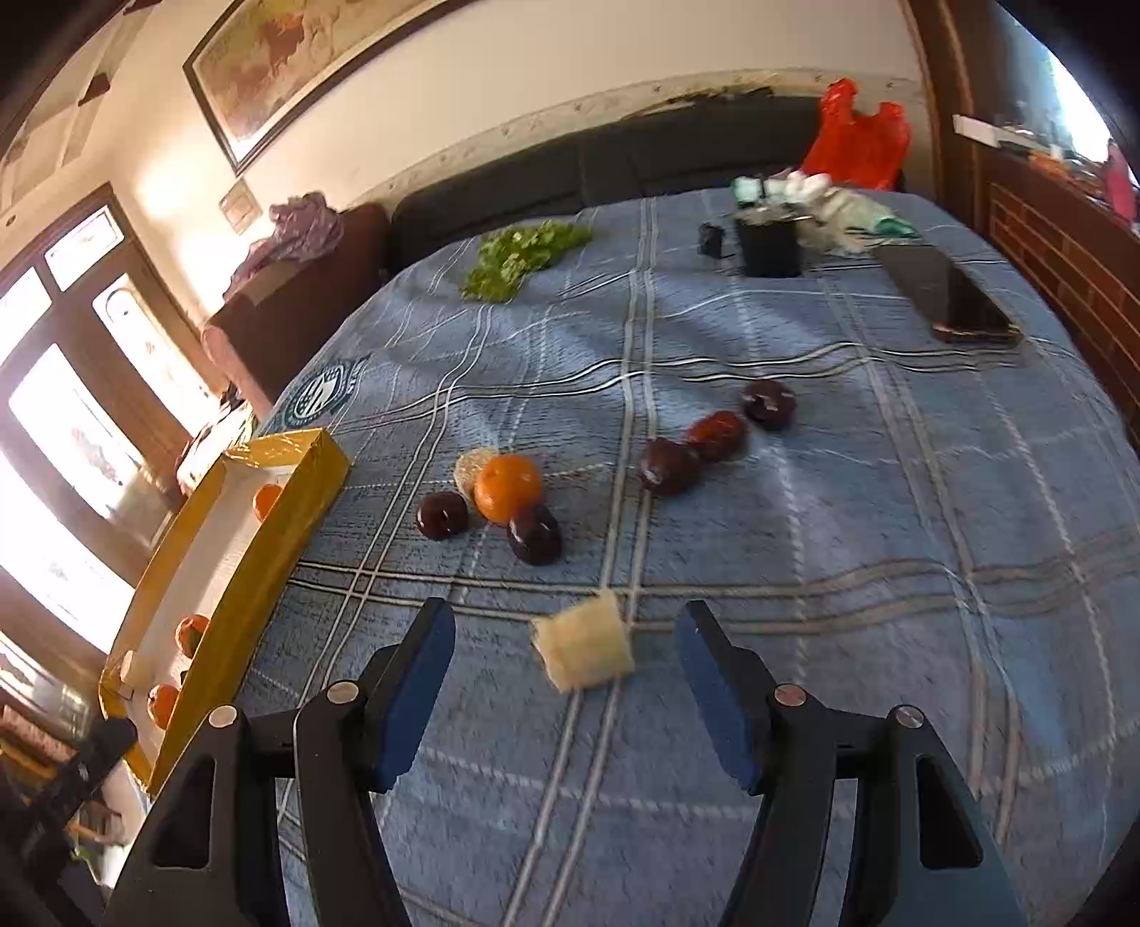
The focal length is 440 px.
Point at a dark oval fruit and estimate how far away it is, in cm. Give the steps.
Position in the image: (441, 516)
Endpoints: (417, 518), (468, 513)
Size in the image = sqrt((468 - 417)**2 + (518 - 513)**2) = 51 px
Physical size ~ 2.8 cm
Depth = focal length * physical size / size in the image = 440 * 2.8 / 51 = 24.2 cm
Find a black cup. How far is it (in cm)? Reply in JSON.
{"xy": [769, 246], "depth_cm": 27.8}
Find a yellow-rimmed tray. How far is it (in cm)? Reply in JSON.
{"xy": [219, 565], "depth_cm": 30.9}
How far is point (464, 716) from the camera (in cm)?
16.6
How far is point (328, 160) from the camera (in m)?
1.361
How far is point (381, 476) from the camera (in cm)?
30.0
